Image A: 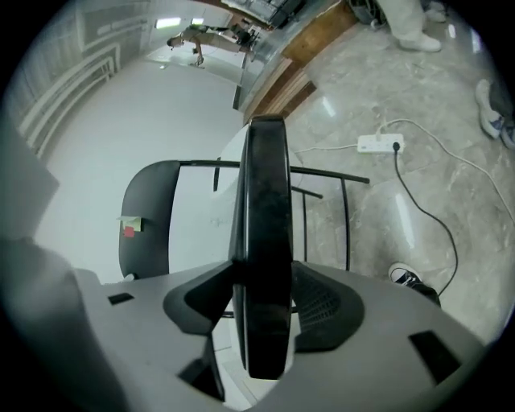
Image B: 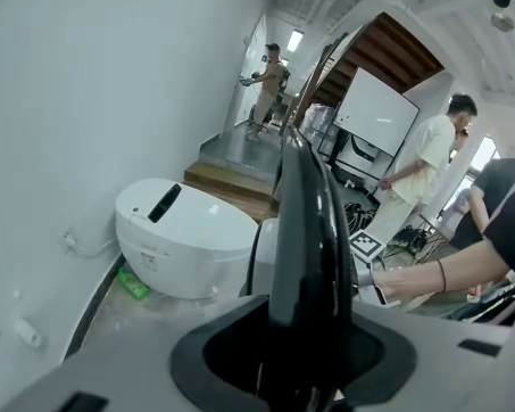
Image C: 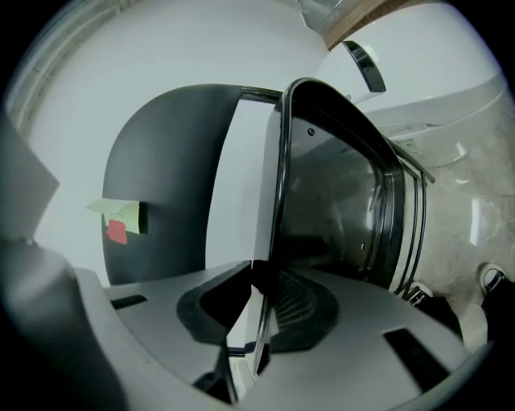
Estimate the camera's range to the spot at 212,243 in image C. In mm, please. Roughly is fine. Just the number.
364
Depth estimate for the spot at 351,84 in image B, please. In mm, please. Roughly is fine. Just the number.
1817
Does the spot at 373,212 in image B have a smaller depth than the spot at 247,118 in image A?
No.
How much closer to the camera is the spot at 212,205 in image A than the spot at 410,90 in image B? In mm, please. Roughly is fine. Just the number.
833
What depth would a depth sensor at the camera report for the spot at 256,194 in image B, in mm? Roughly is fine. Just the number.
1836
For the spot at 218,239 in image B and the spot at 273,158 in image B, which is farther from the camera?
spot at 273,158 in image B
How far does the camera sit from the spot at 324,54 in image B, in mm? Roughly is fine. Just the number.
2607
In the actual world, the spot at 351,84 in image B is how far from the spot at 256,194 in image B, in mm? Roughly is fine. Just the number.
1957
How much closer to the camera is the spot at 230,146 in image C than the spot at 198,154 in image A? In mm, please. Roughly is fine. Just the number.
784
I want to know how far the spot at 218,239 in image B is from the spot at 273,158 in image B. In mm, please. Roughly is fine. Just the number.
2237
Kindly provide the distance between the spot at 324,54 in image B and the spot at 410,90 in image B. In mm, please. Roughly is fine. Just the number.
1771
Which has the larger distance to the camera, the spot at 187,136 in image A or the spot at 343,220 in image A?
spot at 187,136 in image A
